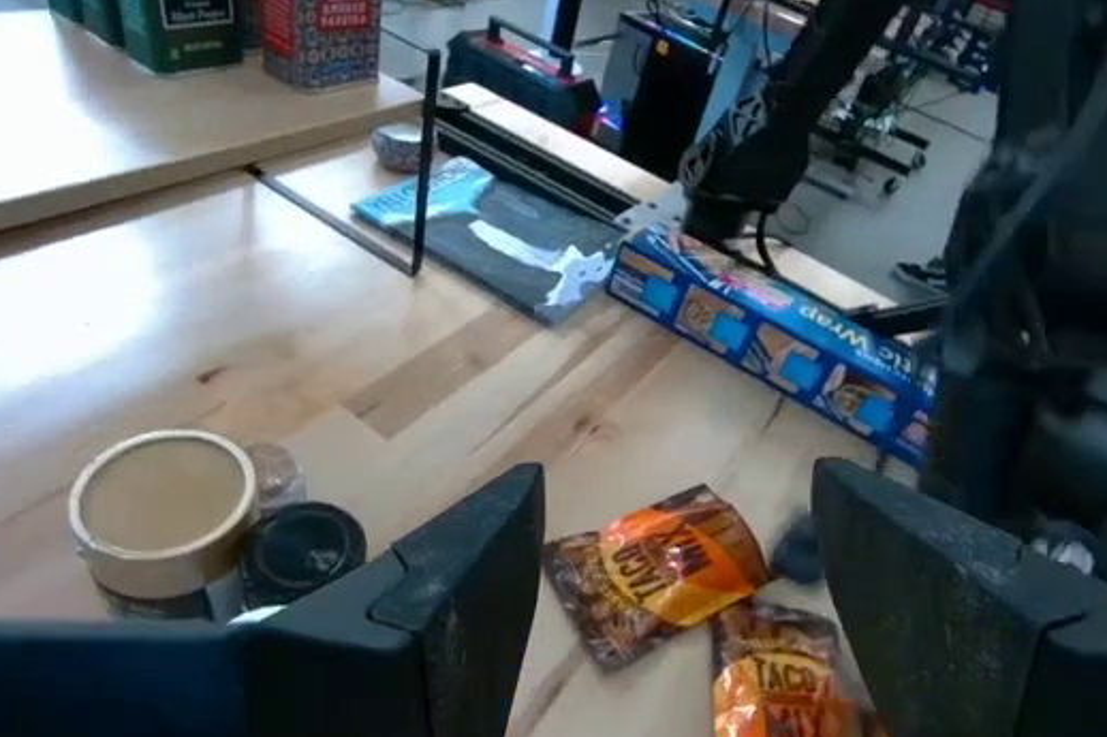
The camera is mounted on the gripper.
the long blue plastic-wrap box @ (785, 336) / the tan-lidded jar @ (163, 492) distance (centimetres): 42
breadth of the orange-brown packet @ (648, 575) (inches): 3
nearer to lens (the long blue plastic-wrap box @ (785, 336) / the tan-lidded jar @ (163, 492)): tan-lidded jar
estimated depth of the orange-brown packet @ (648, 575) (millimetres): 389
